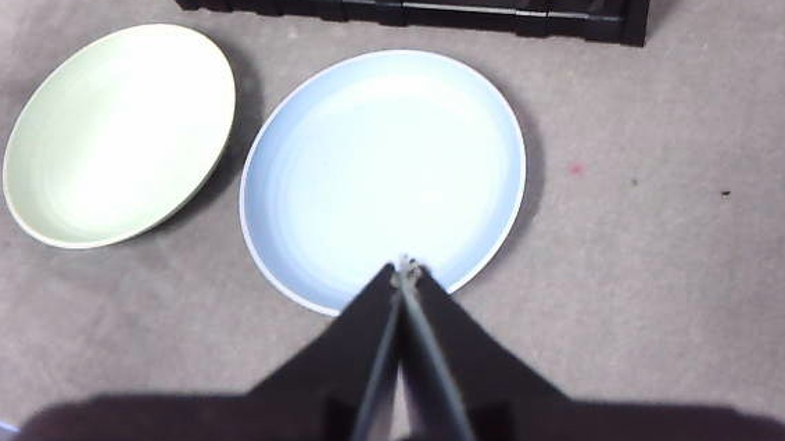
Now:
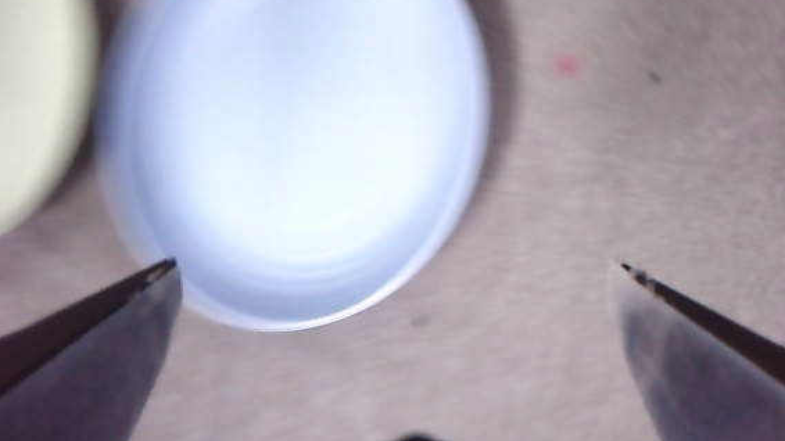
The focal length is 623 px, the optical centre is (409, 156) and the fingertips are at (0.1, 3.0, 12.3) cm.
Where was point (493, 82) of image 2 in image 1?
[527, 175]
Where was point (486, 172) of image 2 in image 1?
[518, 232]
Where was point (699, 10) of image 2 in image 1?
[662, 145]
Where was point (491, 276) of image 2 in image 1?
[516, 304]
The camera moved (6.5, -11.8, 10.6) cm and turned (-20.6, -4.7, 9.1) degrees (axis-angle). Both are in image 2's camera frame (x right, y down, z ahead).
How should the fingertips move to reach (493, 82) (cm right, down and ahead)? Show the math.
In image 1: (527, 175)
Lens distortion: small
Without the rotation = (527, 175) rotated by (20.6, 4.7, -9.1) degrees = (573, -83)
Disparity in y = -83 - 82 = -165 px
Pixels from centre = -83 - 156 = -239 px
Depth = (focal length * move down - pixels from centre * move ahead) / disparity = (623 * (-11.8) - (-239) * 10.6) / (-165) = (-7351.4 - (-2533.4)) / (-165) = -4818 / (-165) = 29.2 cm
Right of the camera = (x - centre x) * depth / focal length = (493 - 409) * 29.2 / 623 = 3.9 cm
Down from the camera = (y - centre y) * depth / focal length = (82 - 156) * 29.2 / 623 = -3.5 cm
Offset = (right, down, depth) - fingertips = (3.9, -3.5, 29.2) - (0.1, 3.0, 12.3) = (3.8, -6.5, 16.9) cm
If I closed now, would that point be between the fingertips? no
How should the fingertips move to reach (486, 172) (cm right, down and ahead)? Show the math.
In image 1: (518, 232)
Lens distortion: small
Without the rotation = (518, 232) rotated by (20.6, 4.7, -9.1) degrees = (568, -19)
Disparity in y = -19 - 172 = -191 px
Pixels from centre = -19 - 156 = -175 px
Depth = (focal length * move down - pixels from centre * move ahead) / disparity = (623 * (-11.8) - (-175) * 10.6) / (-191) = (-7351.4 - (-1855)) / (-191) = -5496.4 / (-191) = 28.8 cm
Right of the camera = (x - centre x) * depth / focal length = (486 - 409) * 28.8 / 623 = 3.6 cm
Down from the camera = (y - centre y) * depth / focal length = (172 - 156) * 28.8 / 623 = 0.7 cm
Offset = (right, down, depth) - fingertips = (3.6, 0.7, 28.8) - (0.1, 3.0, 12.3) = (3.5, -2.3, 16.5) cm
If I closed now, would that point be between the fingertips? no
